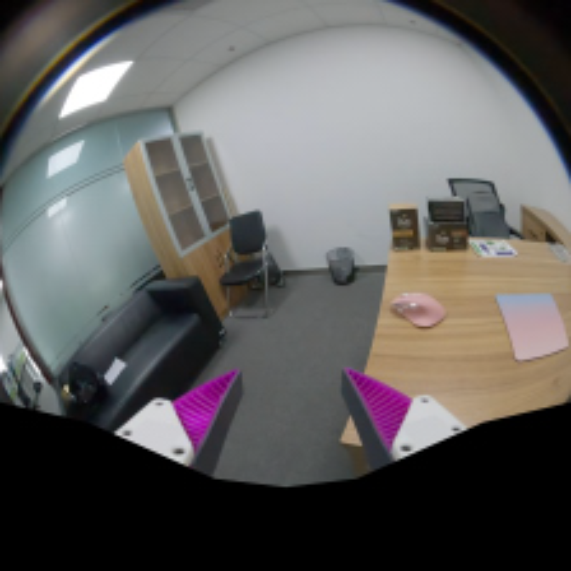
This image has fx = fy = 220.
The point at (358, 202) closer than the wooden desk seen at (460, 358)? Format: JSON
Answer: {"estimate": false}
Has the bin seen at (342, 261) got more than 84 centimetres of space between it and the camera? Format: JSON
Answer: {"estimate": true}
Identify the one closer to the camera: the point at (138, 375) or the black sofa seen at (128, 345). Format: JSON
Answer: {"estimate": "point at (138, 375)"}
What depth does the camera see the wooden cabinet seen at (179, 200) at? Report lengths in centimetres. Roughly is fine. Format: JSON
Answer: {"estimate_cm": 170}
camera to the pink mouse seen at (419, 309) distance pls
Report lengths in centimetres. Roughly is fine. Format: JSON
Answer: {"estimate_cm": 39}
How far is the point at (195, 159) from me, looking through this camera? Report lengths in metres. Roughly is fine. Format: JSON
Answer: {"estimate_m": 1.80}
